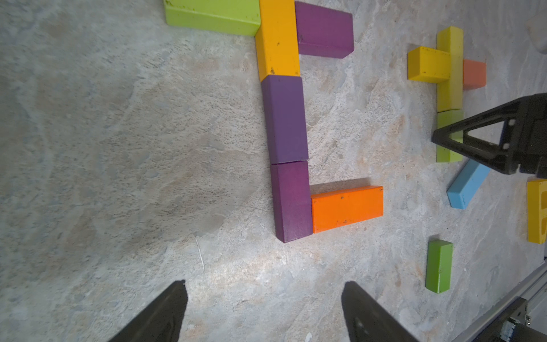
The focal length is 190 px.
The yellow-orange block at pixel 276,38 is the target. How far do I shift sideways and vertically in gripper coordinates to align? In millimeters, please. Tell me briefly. You'd move 7 mm to the right and 110 mm up.
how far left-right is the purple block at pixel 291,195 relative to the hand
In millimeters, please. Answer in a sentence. Laterally, the purple block at pixel 291,195 lies away from the gripper tips by 20 mm to the right.
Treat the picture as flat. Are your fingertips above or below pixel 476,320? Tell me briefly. The fingertips appear above pixel 476,320 in the picture.
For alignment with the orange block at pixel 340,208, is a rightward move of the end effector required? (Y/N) Y
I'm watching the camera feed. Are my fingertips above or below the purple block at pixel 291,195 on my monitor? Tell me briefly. In the picture, the fingertips are below the purple block at pixel 291,195.
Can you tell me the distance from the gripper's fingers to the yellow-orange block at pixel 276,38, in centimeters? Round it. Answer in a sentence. Distance from the claw tips to the yellow-orange block at pixel 276,38 is estimated at 15 cm.
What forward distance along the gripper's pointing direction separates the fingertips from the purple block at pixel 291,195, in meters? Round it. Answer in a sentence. Measured along the approach axis, the fingertips are short of the purple block at pixel 291,195 by 0.06 m.
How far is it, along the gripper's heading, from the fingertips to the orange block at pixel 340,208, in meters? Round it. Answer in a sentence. Moving straight along its axis, the tool tip reaches the level of the orange block at pixel 340,208 after 0.08 m.
